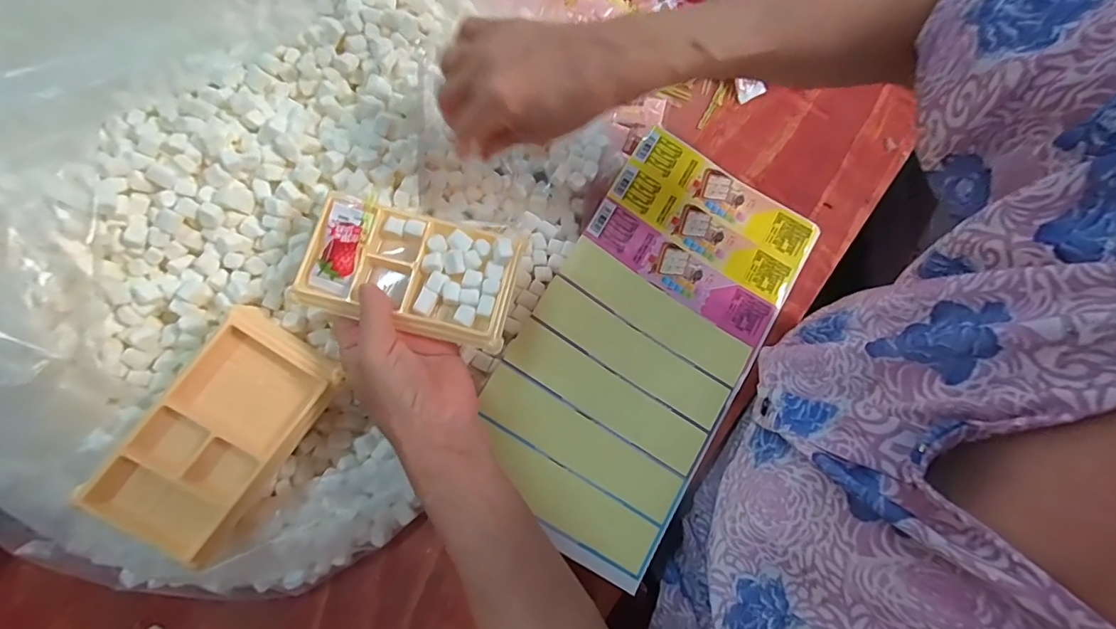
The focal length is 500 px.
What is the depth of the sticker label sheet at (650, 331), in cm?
39.6
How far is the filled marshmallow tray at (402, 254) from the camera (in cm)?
32.3
